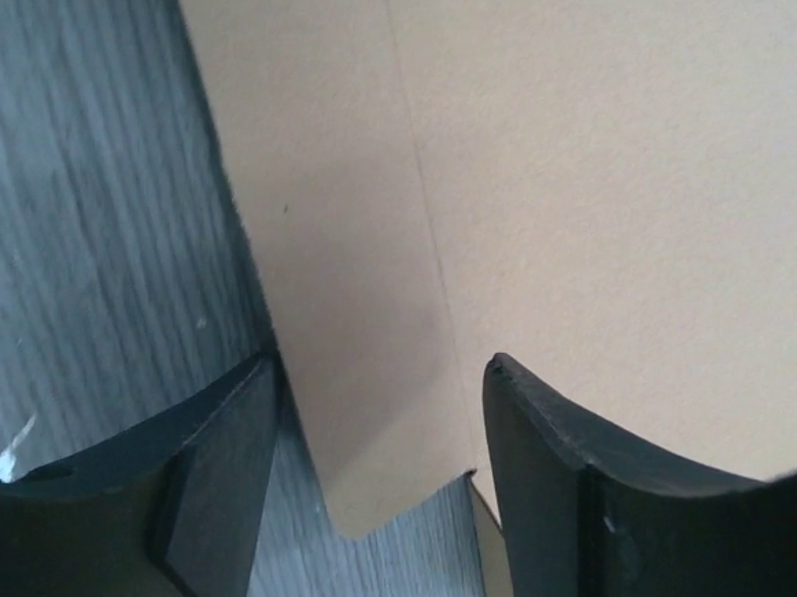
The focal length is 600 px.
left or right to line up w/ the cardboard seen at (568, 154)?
right
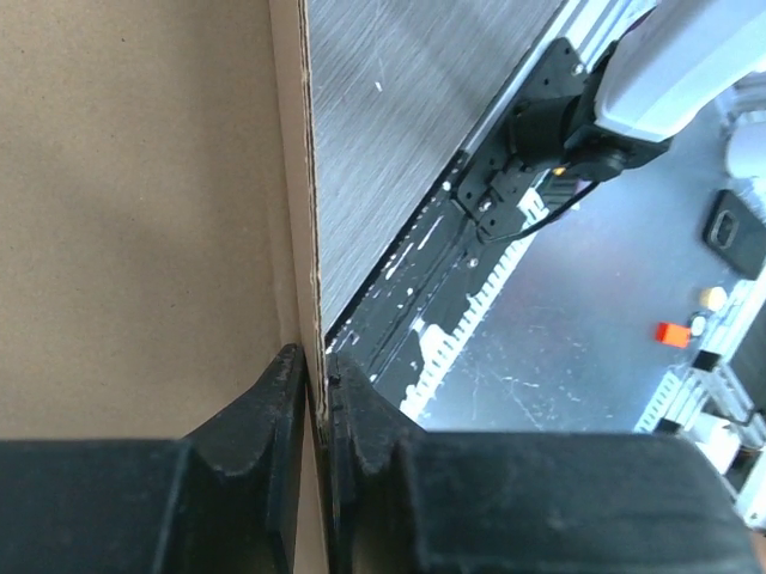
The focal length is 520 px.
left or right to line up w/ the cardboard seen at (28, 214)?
left
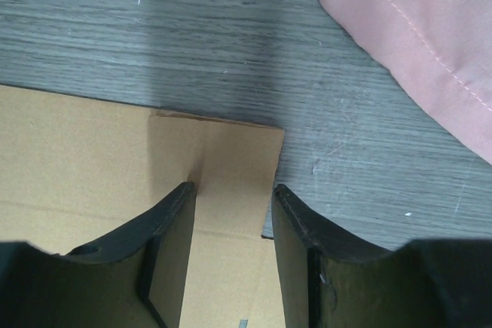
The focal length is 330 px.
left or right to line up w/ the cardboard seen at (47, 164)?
left
